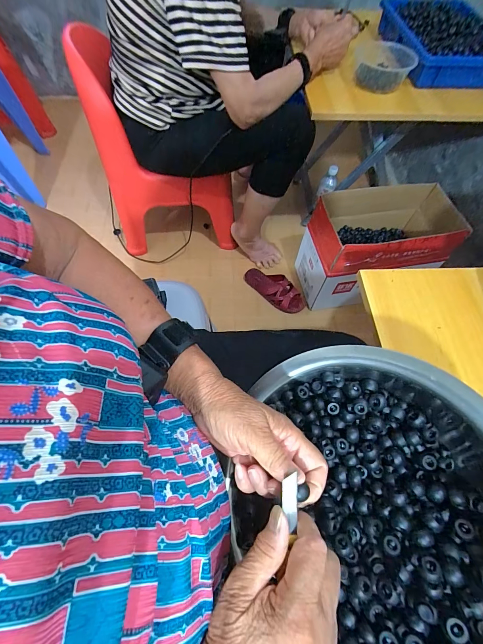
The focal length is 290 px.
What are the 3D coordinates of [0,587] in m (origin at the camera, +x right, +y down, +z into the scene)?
(-0.093, 0.102, 0.112)

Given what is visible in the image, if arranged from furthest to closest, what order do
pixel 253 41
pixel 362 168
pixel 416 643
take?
1. pixel 362 168
2. pixel 253 41
3. pixel 416 643

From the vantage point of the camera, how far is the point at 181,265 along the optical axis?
1059 mm

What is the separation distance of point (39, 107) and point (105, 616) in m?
1.75

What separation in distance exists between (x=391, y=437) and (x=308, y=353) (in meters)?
0.12

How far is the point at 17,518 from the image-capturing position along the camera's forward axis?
12.2 cm

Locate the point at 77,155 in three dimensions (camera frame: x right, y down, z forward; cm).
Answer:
(-76.6, -78.1, 135.6)

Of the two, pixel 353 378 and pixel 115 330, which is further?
pixel 353 378

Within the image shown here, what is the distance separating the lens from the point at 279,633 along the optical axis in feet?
0.59

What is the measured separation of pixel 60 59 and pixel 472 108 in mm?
1592

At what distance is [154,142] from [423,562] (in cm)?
91.7

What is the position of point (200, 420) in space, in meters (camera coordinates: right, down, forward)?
(-0.039, 0.093, 0.273)

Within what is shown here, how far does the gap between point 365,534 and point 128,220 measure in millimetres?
989

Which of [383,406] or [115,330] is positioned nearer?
[115,330]

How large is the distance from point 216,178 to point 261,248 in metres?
0.28

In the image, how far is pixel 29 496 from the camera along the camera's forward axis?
0.417 ft

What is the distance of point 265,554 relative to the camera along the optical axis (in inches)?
8.22

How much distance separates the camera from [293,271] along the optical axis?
1080mm

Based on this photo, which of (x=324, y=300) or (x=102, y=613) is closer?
(x=102, y=613)

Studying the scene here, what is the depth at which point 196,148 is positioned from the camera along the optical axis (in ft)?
2.50

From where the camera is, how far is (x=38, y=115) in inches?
49.93

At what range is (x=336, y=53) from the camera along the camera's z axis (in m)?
0.71

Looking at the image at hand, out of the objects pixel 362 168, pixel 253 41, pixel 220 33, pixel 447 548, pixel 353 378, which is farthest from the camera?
pixel 362 168
